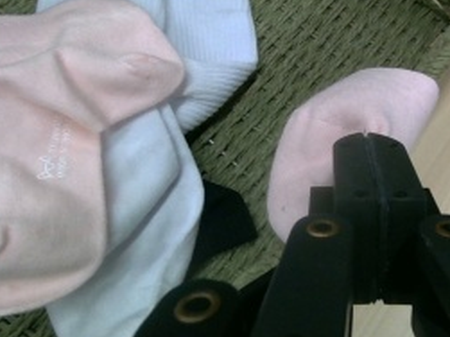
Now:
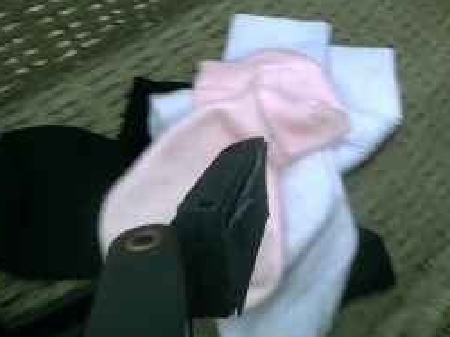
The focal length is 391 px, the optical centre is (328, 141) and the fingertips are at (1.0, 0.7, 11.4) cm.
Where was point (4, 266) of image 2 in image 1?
out of view
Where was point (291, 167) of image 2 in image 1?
[119, 132]
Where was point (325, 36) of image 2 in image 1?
out of view
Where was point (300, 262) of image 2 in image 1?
[140, 232]
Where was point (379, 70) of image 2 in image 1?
[229, 10]
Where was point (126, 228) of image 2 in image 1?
out of view
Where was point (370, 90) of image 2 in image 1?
[219, 33]
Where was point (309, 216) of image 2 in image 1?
[144, 183]
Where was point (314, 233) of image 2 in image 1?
[153, 200]
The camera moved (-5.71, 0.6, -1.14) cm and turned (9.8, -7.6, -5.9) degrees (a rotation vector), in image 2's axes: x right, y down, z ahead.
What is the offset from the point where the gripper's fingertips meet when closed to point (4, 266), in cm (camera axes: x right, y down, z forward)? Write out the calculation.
In image 1: out of view, so can't triangulate
Estimated depth: about 19.5 cm
Right of the camera: about -16.4 cm
Down from the camera: about 6.3 cm
Offset = (right, down, depth) - fingertips = (-16.4, 6.3, 19.5) - (1.0, 0.7, 11.4) = (-17.4, 5.6, 8.1) cm
Would the fingertips close on that exact spot? no
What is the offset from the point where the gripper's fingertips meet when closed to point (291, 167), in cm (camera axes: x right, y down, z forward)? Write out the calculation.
In image 1: (119, 132)
Lens distortion: small
With the camera's turn undone = (119, 132) rotated by (-9.8, 7.6, 5.9) degrees = (179, 180)
Parallax in x = 179 - 291 = -112 px
Pixels from centre = 179 - 328 = -149 px
Depth = (focal length * move right - pixels from centre * move ahead) / parallax = (391 * (-5.71) - (-149) * (-1.14)) / (-112) = (-2232.61 - 169.86) / (-112) = -2402.47 / (-112) = 21.5 cm
Right of the camera = (x - centre x) * depth / focal length = (291 - 328) * 21.5 / 391 = -2.0 cm
Down from the camera = (y - centre y) * depth / focal length = (167 - 141) * 21.5 / 391 = 1.4 cm
Offset = (right, down, depth) - fingertips = (-2.0, 1.4, 21.5) - (1.0, 0.7, 11.4) = (-3.0, 0.7, 10.1) cm
Would the fingertips close on that exact spot? no
